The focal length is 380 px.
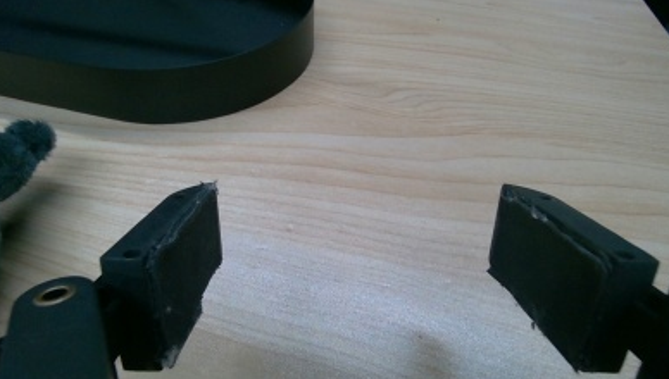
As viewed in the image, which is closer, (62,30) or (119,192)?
(119,192)

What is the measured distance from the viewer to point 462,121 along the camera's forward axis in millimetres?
191

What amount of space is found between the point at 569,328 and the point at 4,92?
25.1cm

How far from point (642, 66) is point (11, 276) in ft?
1.10

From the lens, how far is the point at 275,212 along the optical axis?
0.484 ft

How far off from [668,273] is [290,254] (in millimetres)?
138

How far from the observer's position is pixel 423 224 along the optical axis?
147 millimetres

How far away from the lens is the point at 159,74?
15.9cm

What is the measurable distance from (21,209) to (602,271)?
0.18 metres

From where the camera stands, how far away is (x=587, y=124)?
0.636ft

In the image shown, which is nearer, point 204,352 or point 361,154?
point 204,352

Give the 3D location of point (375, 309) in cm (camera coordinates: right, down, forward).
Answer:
(1.3, 4.0, 12.4)

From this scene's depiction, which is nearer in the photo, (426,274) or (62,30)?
(426,274)

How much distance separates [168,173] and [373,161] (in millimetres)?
89

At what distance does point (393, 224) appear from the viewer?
147mm

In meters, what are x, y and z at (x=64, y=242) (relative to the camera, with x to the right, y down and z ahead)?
(-0.099, 0.019, 0.134)

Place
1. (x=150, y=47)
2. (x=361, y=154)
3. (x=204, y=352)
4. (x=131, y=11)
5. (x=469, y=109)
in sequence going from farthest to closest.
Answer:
1. (x=131, y=11)
2. (x=150, y=47)
3. (x=469, y=109)
4. (x=361, y=154)
5. (x=204, y=352)

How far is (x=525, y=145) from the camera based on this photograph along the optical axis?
18.1 centimetres

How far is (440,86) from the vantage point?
0.21 m

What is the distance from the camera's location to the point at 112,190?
151 millimetres

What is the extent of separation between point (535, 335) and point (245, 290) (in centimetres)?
9.6

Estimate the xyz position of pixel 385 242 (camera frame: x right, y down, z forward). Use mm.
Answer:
(19, 20, 141)

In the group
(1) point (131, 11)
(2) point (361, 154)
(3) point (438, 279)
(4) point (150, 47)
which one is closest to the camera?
(3) point (438, 279)
